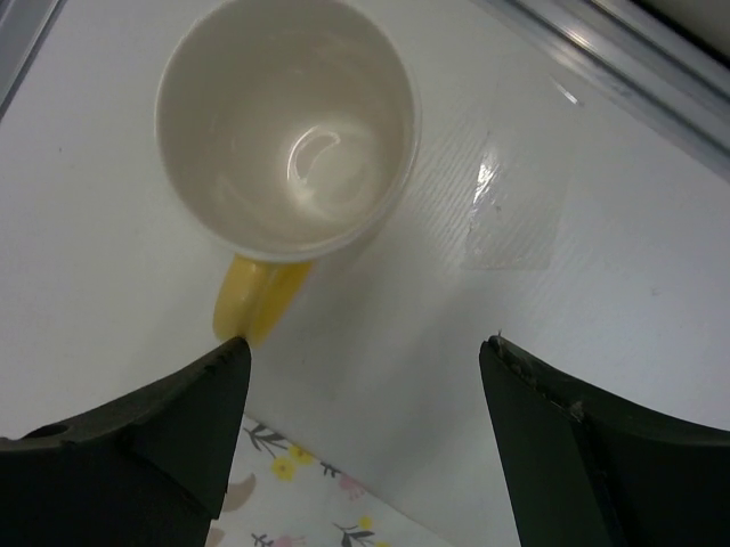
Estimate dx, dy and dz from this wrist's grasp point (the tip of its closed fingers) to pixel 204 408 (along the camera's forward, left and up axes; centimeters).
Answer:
(-4.2, 3.8, -0.8)

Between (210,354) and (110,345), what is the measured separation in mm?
157

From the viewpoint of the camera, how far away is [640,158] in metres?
0.218

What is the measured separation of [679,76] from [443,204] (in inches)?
5.40

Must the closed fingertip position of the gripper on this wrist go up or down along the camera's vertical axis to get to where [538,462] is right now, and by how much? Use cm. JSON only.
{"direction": "down", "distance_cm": 1.8}

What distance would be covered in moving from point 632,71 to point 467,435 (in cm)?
20.6

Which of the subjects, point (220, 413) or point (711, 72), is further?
point (711, 72)

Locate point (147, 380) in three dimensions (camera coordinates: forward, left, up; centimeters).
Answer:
(24.6, 12.3, -5.7)

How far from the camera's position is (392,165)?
22.6 cm

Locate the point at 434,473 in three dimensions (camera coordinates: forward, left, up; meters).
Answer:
(0.239, -0.034, -0.105)

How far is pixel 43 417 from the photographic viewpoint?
0.830ft

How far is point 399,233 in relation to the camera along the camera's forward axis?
0.752 feet

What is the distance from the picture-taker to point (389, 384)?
0.775 ft

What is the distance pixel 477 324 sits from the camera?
23.0 centimetres

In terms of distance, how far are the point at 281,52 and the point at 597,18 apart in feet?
0.569

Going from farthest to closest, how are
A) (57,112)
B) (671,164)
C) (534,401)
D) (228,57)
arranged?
(57,112), (671,164), (228,57), (534,401)

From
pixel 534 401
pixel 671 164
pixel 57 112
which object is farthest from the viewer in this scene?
pixel 57 112

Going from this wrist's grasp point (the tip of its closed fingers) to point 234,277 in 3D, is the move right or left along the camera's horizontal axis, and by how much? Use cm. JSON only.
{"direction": "left", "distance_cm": 4.4}

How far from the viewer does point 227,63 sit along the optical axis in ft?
0.494

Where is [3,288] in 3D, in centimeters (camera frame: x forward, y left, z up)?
(24.8, 20.5, -0.7)

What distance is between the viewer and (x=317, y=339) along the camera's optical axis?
0.777 ft

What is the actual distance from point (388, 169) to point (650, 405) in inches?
7.11

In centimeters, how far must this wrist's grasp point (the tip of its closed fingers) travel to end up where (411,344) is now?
8.9

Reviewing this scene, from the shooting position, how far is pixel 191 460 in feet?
0.323

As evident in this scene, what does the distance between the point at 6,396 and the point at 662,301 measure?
36.0 centimetres

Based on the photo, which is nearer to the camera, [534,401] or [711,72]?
[534,401]
